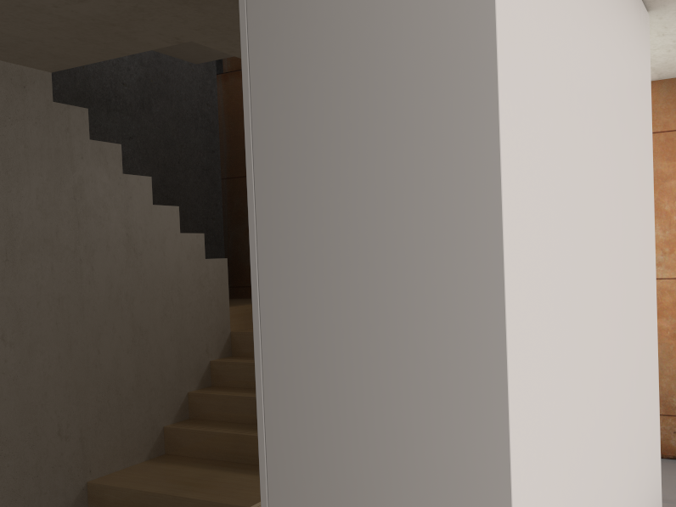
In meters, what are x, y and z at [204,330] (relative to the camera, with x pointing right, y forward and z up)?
(-0.94, 5.26, -0.54)

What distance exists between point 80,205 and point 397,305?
10.6ft

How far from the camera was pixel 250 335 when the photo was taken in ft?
17.8

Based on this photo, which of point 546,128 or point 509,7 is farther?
point 546,128

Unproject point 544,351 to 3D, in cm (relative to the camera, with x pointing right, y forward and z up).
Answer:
(47, 170, -22)

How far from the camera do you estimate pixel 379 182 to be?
5.18 ft

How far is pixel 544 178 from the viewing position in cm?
174

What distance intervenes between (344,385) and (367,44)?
726mm

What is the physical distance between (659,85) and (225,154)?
3.59 meters

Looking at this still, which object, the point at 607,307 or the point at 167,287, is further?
the point at 167,287

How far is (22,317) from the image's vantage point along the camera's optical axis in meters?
3.98

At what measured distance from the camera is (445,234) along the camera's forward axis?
1.51 m

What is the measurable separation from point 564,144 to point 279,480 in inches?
42.9

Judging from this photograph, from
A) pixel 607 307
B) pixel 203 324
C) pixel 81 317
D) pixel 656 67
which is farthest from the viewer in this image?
pixel 203 324

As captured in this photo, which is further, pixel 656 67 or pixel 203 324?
pixel 203 324

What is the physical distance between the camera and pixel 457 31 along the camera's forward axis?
1.49m

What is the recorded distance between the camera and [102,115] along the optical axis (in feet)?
18.4

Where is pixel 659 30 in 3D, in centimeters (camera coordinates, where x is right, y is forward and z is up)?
(164, 387, 113)

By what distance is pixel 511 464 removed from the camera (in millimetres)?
1451

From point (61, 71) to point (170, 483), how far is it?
9.66ft

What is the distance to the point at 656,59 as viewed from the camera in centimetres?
444

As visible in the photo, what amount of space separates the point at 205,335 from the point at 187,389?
41 cm

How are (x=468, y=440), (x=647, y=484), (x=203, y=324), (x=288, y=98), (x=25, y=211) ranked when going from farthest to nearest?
(x=203, y=324) > (x=25, y=211) > (x=647, y=484) > (x=288, y=98) > (x=468, y=440)
